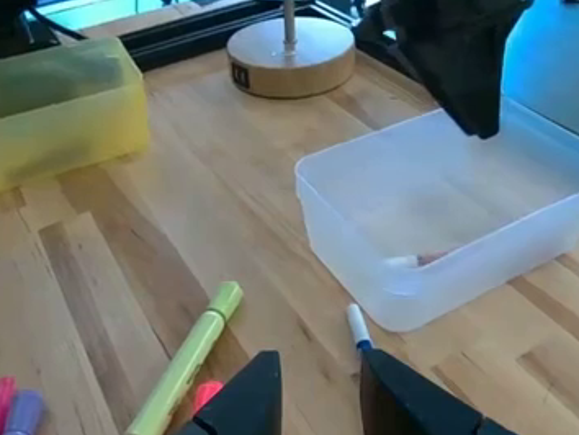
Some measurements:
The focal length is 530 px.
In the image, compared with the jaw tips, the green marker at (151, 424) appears lower.
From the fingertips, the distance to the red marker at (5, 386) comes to 27cm.
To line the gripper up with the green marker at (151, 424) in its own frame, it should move 8cm left and 12cm down.
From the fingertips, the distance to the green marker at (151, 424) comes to 20cm.
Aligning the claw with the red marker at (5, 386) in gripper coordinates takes 17cm left and 12cm down.
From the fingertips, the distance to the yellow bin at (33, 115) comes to 42cm.
